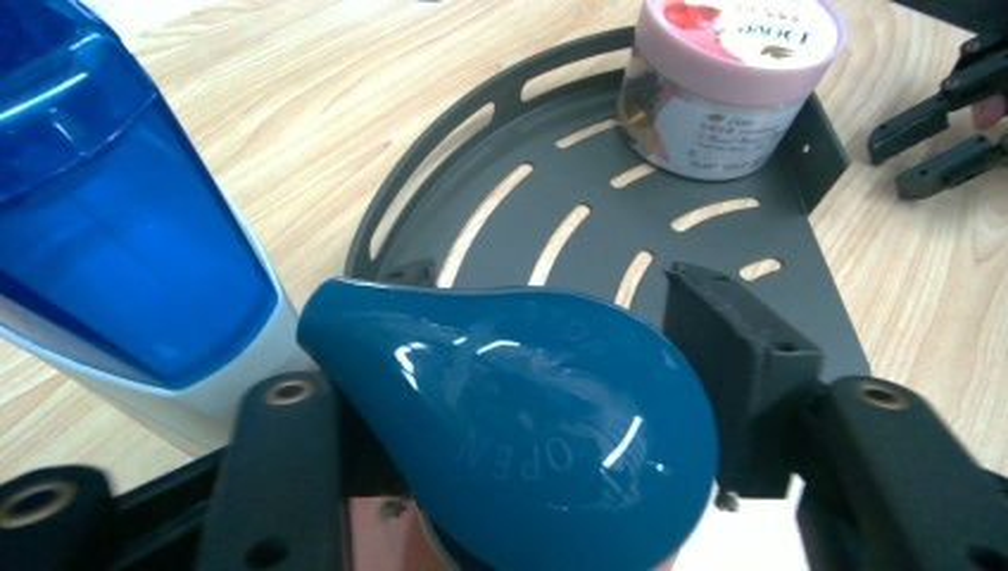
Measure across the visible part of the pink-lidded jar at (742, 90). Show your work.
Real span ≈ 9.1 cm
Opposite edges: (621, 90), (811, 90)
Span in the image = 811 − 621 = 190 px
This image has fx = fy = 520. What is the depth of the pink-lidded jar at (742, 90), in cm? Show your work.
Distance = focal length × real span / span in the image = 520 × 9.1 / 190 = 24.9 cm
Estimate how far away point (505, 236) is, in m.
0.25
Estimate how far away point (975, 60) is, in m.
0.28
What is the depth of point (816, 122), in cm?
26.4
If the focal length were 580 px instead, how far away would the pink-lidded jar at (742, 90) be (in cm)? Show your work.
Distance = focal length × real span / span in the image = 580 × 9.1 / 190 = 27.8 cm
